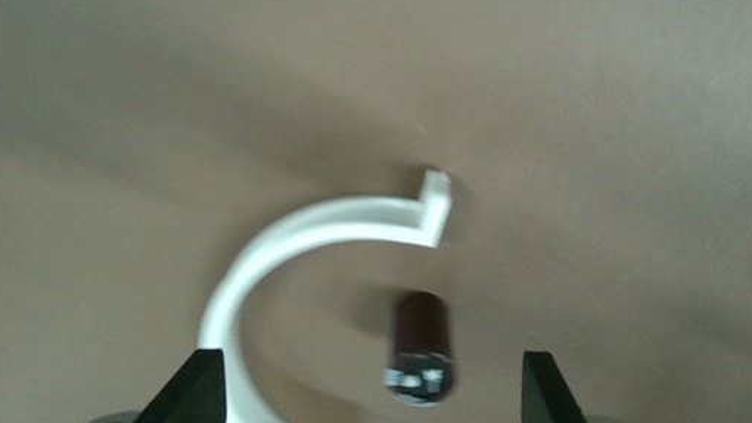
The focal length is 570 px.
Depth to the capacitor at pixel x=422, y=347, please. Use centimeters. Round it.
25 centimeters
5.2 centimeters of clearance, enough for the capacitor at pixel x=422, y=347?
yes
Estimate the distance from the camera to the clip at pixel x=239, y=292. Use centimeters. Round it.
25 centimeters
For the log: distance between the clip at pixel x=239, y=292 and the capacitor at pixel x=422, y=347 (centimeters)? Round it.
8 centimeters
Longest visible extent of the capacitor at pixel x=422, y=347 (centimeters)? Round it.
5 centimeters
